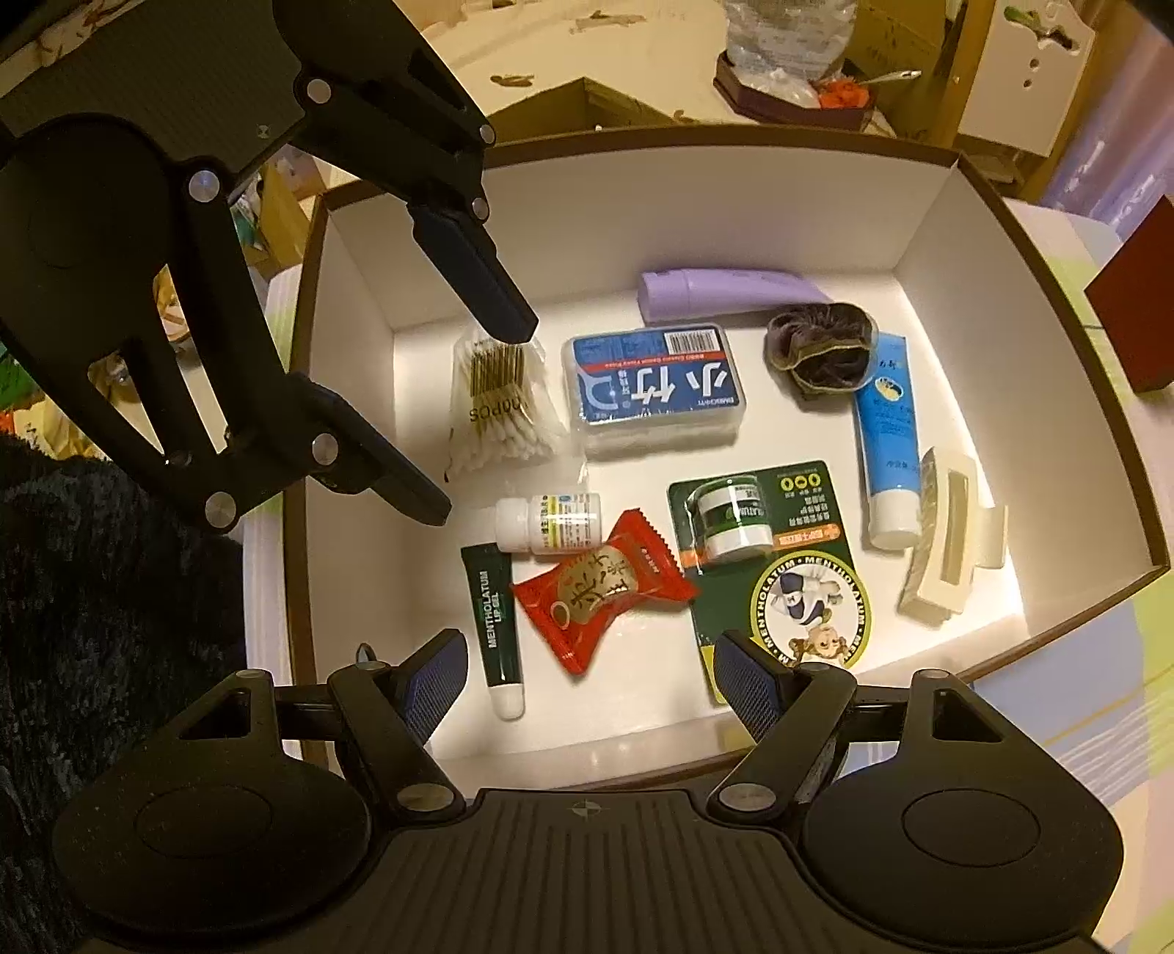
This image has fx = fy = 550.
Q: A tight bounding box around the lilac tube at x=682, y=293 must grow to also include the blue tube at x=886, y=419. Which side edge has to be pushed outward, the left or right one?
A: right
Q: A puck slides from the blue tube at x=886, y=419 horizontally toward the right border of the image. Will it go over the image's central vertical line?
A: no
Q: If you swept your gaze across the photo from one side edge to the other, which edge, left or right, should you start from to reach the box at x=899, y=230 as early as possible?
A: right
